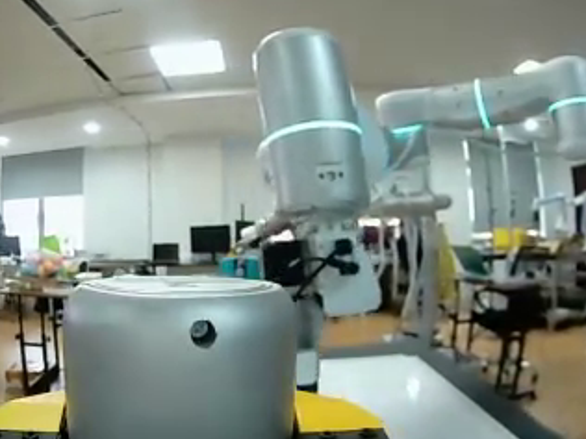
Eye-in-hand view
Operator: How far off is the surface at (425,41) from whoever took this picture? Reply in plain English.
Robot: Looks like 3.17m.
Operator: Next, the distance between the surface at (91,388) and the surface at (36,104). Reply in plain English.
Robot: Around 4.64m.
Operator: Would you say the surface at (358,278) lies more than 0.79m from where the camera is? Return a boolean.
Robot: false
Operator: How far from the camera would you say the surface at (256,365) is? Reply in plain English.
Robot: It's roughly 0.07m from the lens.
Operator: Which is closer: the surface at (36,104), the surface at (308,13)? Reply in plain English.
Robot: Closer: the surface at (308,13)
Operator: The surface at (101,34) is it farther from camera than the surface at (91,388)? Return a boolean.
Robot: true
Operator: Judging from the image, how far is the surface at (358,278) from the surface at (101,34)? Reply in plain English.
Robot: approx 3.03m
